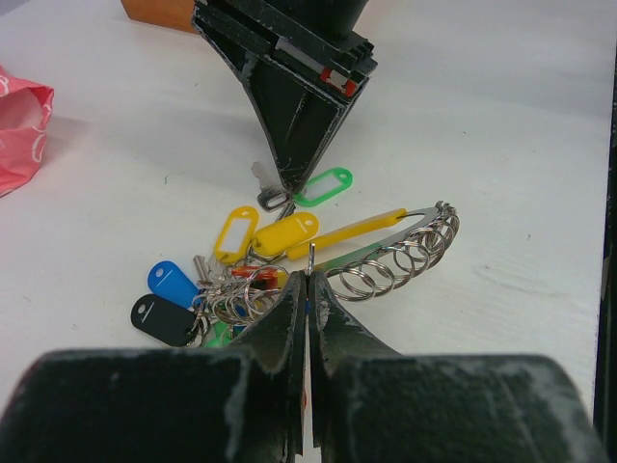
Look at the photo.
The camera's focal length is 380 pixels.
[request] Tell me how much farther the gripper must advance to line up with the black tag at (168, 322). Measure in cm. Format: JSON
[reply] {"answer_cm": 1.8}
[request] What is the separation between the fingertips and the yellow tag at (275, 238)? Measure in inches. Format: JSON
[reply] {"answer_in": 4.1}
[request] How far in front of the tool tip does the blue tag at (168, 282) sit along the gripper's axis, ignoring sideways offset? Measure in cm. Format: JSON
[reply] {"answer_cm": 4.5}
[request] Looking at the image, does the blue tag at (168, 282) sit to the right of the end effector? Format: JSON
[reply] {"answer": false}
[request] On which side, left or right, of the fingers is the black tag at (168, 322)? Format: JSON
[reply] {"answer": "left"}
